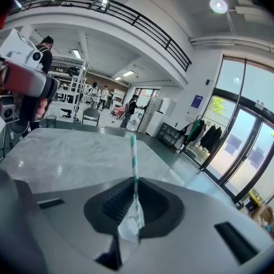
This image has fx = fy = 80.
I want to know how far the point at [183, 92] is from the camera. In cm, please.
approximately 258.2 centimetres
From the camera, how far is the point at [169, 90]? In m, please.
approximately 3.140 metres
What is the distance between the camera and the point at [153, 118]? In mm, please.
approximately 3317 millimetres
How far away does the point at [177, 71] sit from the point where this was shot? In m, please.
approximately 2.129 metres
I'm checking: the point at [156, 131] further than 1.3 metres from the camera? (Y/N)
Y
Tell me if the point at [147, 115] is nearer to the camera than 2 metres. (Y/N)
N
